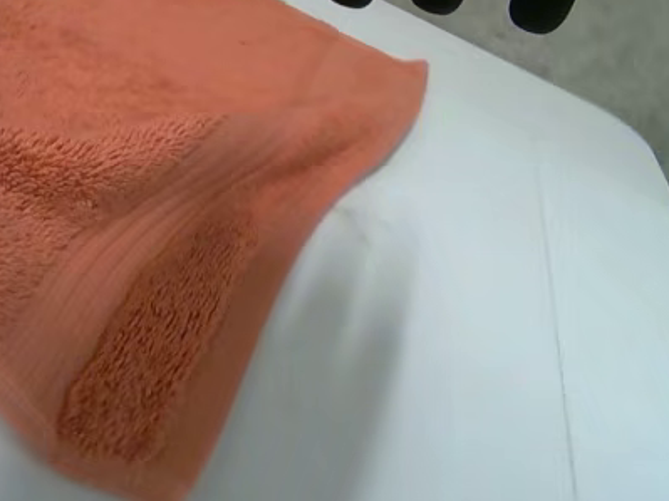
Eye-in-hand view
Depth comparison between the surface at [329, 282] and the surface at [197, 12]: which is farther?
The surface at [197, 12].
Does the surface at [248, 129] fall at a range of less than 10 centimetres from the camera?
No.
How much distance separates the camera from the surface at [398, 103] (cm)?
About 41.7 centimetres.
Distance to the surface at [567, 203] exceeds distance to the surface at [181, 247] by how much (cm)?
About 18.7 centimetres.
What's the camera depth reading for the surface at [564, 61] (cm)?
About 63.3 centimetres.
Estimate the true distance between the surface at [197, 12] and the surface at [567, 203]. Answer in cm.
About 25.8 centimetres.
